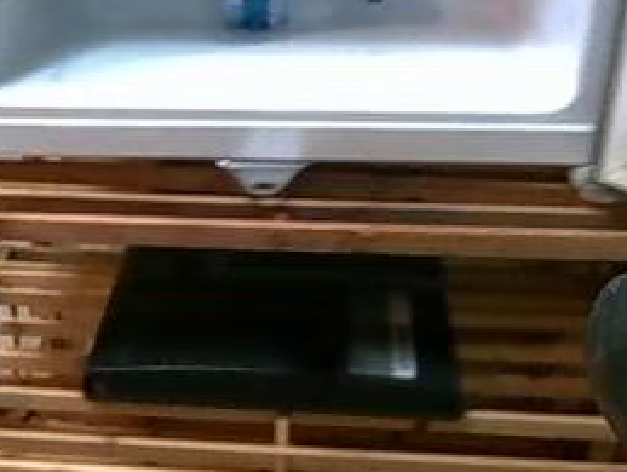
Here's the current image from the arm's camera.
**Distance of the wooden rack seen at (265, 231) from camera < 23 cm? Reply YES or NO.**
NO

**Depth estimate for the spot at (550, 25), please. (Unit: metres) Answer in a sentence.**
The range from the camera to the spot at (550, 25) is 0.610 m.

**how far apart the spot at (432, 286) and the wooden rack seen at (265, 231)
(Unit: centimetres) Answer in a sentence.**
The straight-line distance between the spot at (432, 286) and the wooden rack seen at (265, 231) is 26.0 cm.

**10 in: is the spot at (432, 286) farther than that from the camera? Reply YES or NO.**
YES

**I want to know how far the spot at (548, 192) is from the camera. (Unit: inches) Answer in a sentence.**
The spot at (548, 192) is at a depth of 22.9 in.

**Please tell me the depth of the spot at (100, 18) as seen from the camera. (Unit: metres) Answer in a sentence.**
Along the camera's viewing axis, the spot at (100, 18) is 0.705 m out.

